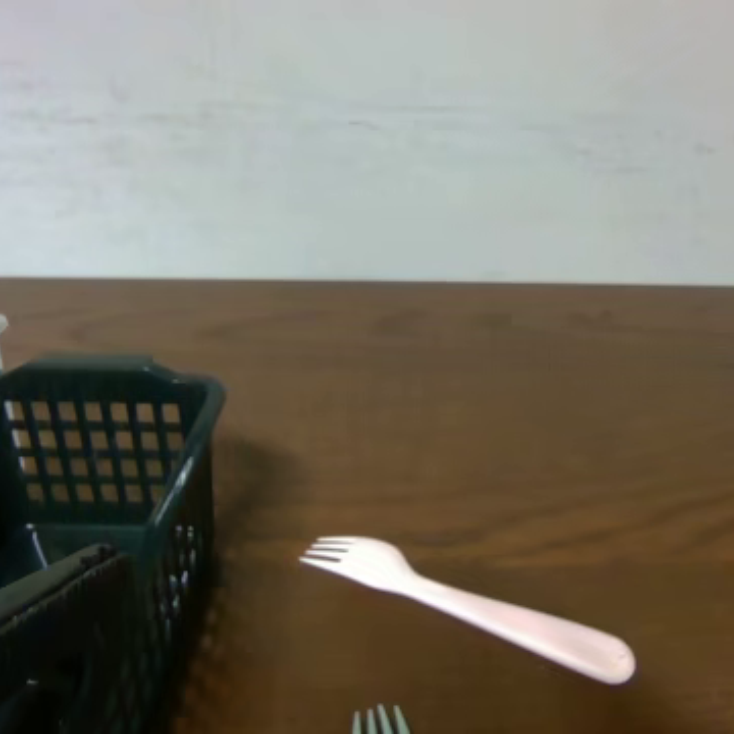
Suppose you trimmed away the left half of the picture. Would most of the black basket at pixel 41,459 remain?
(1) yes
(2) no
(2) no
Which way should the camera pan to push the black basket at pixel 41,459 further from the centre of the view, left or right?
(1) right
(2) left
(1) right
